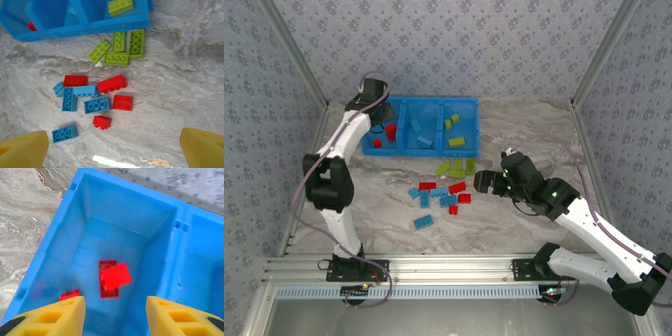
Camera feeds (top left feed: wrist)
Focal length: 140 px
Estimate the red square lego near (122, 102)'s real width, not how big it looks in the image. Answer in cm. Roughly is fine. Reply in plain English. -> The red square lego near (122, 102) is approximately 4 cm in width.
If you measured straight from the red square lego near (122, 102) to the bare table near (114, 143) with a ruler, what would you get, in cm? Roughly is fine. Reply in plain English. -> The bare table near (114, 143) lies at a distance from the red square lego near (122, 102) of about 10 cm.
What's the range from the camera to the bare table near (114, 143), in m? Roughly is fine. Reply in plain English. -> Measured from the camera, the bare table near (114, 143) is 0.31 m away.
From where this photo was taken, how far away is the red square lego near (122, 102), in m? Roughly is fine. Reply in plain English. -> The red square lego near (122, 102) is at a depth of 0.30 m.
